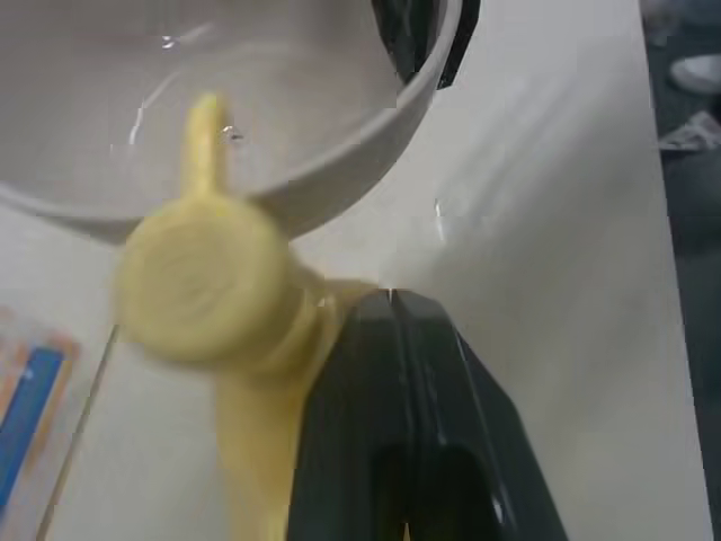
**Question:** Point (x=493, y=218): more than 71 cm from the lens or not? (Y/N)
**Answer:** N

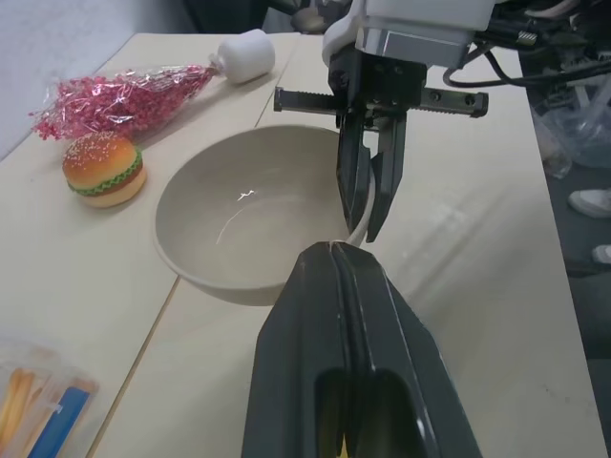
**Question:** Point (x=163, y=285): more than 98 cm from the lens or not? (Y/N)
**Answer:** N

